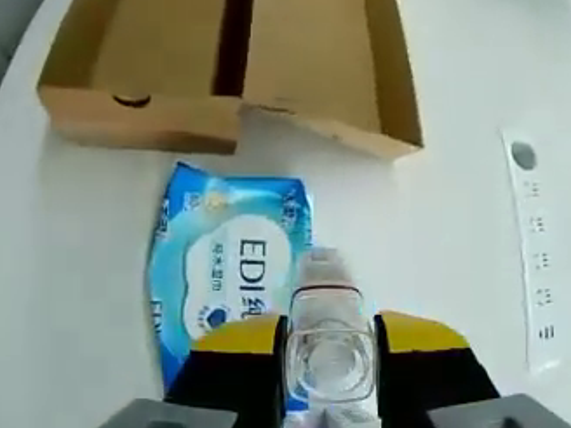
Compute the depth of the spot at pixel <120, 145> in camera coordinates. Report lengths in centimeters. 28.6 centimeters
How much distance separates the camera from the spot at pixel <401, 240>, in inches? 12.4 inches
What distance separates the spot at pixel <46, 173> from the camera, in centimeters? 27.7 centimeters
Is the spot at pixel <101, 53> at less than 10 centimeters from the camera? no
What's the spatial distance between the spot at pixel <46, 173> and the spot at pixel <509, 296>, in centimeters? 45.5 centimeters
